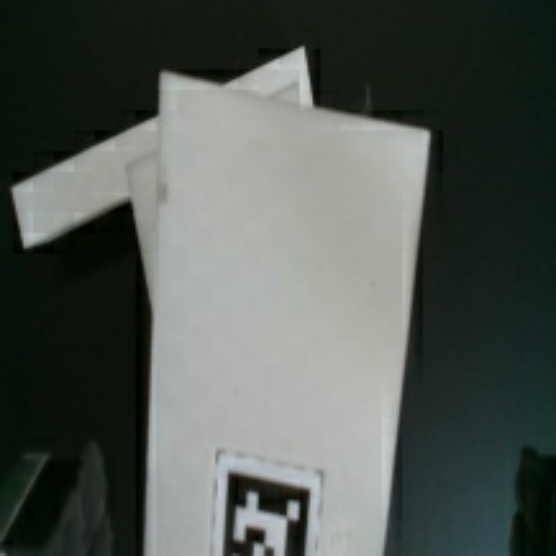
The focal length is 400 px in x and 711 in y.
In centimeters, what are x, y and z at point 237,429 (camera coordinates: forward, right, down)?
(9.5, -1.0, 2.0)

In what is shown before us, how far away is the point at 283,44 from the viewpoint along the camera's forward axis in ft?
0.84

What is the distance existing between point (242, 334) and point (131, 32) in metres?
0.20

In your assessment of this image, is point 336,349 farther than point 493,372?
No

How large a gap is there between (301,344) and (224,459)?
0.079 feet

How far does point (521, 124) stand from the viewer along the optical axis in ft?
0.88

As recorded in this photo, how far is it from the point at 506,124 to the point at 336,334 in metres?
0.23

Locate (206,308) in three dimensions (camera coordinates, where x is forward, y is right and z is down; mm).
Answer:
(91, -16, 4)

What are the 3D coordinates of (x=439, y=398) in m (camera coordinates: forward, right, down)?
(0.279, 0.111, 0.047)

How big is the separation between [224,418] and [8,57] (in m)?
0.23

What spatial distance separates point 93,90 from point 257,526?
0.21m

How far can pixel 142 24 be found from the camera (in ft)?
0.82

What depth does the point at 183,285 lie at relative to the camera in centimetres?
9.0

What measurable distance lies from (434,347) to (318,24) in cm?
14.4

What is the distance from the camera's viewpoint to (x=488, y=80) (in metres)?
0.27

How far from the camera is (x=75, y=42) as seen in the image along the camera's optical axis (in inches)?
9.83

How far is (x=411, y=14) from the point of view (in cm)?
26.1

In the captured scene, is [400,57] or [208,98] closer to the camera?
[208,98]

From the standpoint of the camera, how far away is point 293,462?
0.315 feet

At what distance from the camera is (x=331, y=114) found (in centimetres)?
8.5
